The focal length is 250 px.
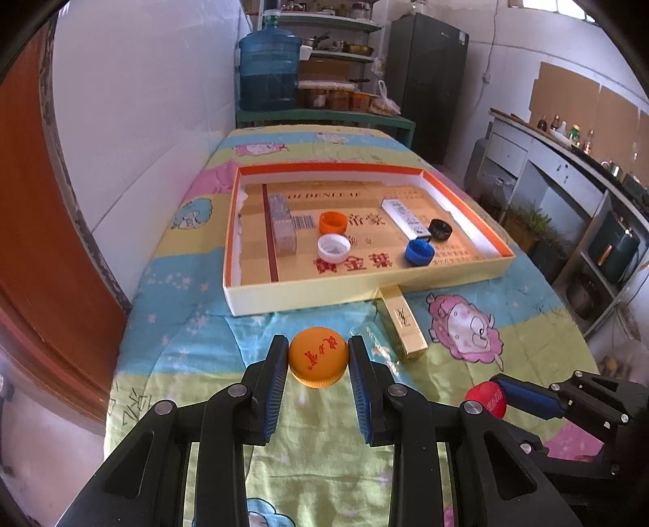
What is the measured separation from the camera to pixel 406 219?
0.277 meters

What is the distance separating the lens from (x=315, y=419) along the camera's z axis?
5.38 inches

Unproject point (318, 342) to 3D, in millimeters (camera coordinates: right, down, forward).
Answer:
(-1, 31, 119)

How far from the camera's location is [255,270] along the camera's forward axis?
219 millimetres

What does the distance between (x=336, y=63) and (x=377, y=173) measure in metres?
0.961

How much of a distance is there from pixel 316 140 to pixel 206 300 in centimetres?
50.9

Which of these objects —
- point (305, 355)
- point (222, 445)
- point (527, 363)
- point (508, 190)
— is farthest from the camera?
point (508, 190)

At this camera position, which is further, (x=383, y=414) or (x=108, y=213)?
(x=108, y=213)

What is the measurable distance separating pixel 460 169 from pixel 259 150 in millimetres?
2203

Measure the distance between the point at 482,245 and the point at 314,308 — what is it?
23.6cm

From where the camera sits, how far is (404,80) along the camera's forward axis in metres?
1.462

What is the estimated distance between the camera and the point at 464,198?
0.394 metres

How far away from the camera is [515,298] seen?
0.222 metres

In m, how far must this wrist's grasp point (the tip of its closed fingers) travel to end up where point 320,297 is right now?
0.060

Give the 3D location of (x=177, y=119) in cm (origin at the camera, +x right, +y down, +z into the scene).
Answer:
(-21.2, -23.6, 27.2)

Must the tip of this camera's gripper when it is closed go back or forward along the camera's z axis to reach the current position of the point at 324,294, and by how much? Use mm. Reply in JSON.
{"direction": "forward", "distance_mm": 55}

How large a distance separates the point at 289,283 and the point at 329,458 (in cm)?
11.6

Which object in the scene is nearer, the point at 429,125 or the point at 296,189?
the point at 296,189

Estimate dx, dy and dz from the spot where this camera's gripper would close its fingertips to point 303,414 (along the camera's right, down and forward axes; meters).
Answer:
(-0.010, 0.050, 0.008)

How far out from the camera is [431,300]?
0.691ft

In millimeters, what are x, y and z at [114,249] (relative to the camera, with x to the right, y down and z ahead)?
(-177, -25, 161)

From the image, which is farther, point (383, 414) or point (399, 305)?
point (399, 305)

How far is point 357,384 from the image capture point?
0.294 ft

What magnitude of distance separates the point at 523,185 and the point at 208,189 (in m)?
1.507

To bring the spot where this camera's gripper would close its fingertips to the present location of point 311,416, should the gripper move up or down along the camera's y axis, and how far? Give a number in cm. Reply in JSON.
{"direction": "down", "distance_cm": 5.1}

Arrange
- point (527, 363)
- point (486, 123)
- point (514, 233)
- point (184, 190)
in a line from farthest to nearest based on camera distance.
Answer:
point (486, 123) > point (514, 233) > point (184, 190) > point (527, 363)

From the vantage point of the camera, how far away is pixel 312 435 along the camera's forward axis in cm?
12.9
